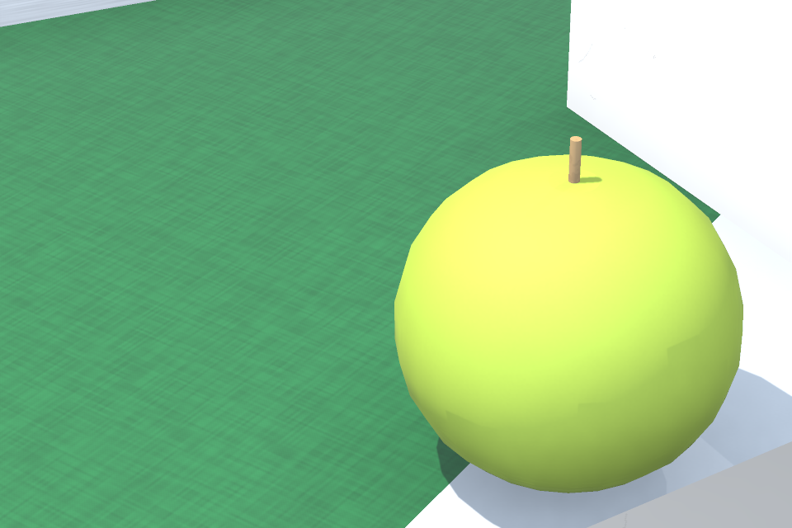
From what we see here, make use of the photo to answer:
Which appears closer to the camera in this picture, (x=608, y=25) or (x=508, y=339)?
(x=508, y=339)

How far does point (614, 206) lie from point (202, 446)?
11.7 cm

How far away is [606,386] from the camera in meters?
0.41

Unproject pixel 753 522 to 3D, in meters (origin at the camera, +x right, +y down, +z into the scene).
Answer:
(0.070, 0.050, 0.390)

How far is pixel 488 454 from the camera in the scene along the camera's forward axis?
0.43m

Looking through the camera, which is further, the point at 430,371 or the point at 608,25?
the point at 608,25

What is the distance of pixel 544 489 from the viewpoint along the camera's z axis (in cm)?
44.2

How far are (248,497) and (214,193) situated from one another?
5.73 inches

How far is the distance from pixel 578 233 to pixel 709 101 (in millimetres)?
152

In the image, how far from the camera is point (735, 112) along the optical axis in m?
0.55

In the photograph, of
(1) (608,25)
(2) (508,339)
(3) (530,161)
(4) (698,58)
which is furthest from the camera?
(1) (608,25)

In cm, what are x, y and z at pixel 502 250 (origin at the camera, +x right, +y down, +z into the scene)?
(2.2, -0.3, 42.0)

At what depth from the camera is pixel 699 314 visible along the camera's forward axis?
421 mm

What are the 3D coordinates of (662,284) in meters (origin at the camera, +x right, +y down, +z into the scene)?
(0.056, 0.004, 0.417)

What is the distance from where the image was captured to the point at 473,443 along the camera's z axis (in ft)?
1.42

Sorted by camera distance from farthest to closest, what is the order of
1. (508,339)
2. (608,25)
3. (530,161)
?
(608,25) → (530,161) → (508,339)

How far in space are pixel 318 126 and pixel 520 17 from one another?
106mm

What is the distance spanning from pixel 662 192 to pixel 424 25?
10.13 inches

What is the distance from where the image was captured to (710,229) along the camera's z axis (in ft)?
1.44

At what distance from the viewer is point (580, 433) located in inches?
16.50

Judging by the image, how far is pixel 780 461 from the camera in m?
0.41

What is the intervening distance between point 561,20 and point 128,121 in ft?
0.52
